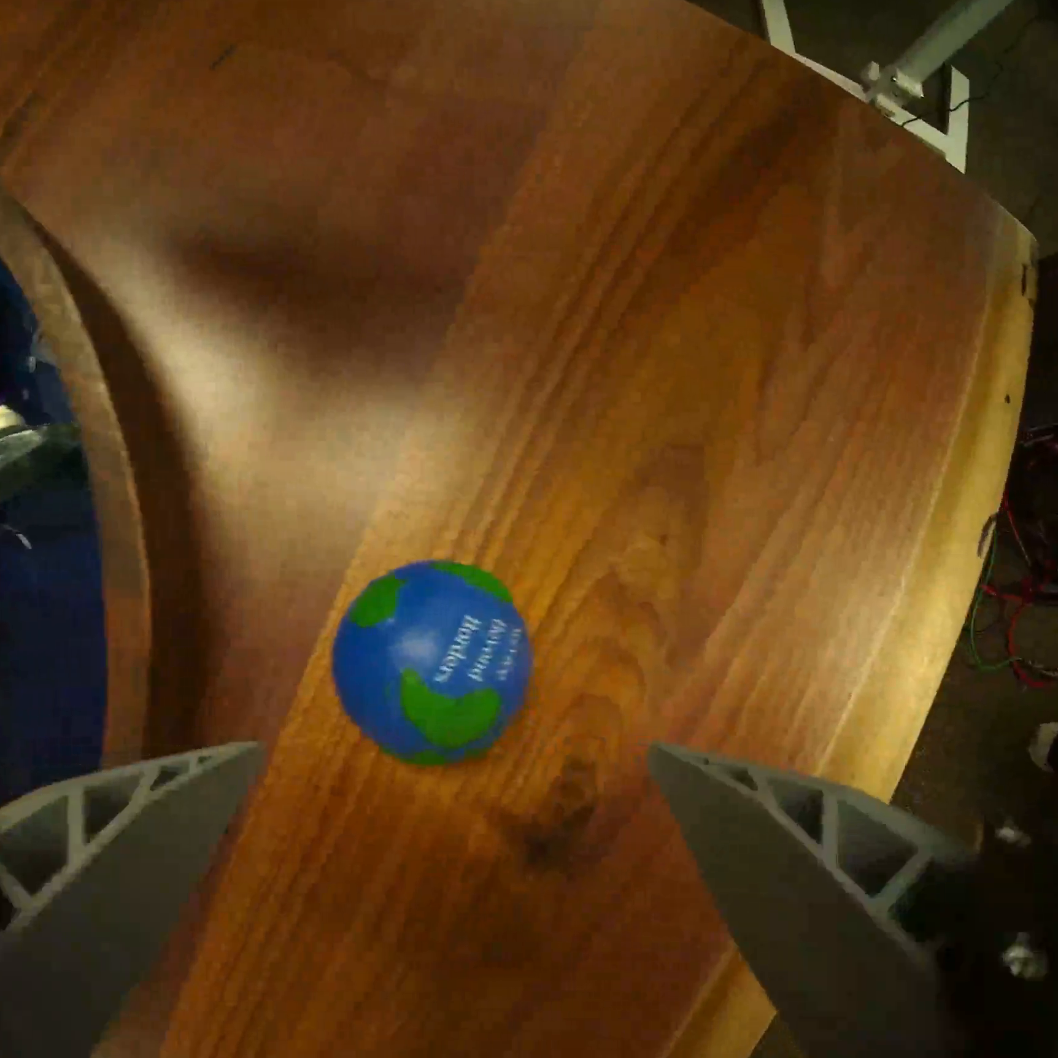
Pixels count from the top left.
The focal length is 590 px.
I'm about to grab the blue-green globe ball located at <429, 645>. How wide is it?
Answer:
6.0 centimeters
